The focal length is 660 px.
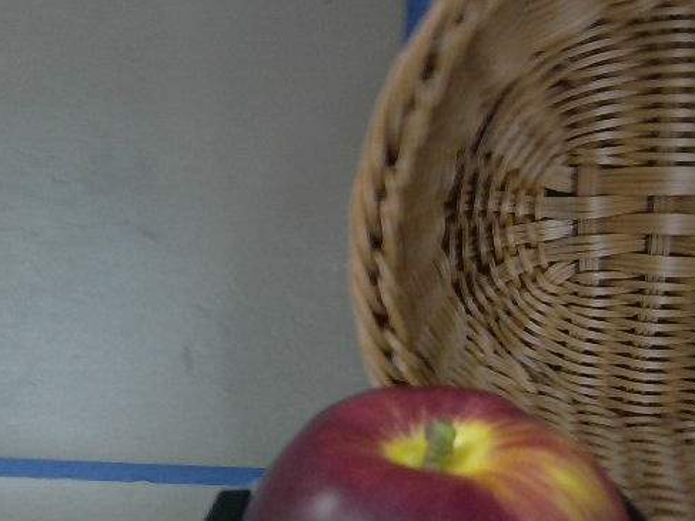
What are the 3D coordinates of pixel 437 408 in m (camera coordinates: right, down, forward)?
(0.022, 0.036, 0.161)

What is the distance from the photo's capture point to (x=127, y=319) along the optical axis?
29.4cm

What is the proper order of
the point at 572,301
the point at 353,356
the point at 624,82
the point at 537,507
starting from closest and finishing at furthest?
the point at 537,507 < the point at 624,82 < the point at 572,301 < the point at 353,356

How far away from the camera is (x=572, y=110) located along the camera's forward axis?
257 millimetres

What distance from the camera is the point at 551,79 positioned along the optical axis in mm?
251

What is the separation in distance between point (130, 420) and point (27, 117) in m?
0.138

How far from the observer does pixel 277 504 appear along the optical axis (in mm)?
132

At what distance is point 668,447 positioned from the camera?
0.883ft

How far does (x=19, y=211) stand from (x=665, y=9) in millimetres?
269

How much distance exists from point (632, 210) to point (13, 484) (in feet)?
0.994

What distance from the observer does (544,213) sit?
26.6cm

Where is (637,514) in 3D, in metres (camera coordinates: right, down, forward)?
(0.059, 0.052, 0.132)

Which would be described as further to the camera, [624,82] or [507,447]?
[624,82]

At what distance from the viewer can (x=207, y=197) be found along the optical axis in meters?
0.281

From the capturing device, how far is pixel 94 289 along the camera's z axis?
0.955 feet

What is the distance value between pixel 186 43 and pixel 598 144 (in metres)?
0.168

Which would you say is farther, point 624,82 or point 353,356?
point 353,356

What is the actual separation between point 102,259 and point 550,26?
0.663ft

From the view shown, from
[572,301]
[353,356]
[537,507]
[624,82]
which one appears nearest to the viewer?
[537,507]

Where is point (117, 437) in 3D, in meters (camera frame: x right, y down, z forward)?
(-0.105, 0.081, 0.306)

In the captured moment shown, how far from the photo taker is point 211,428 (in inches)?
11.96

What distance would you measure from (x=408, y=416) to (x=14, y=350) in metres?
0.215

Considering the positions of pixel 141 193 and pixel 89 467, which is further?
pixel 89 467
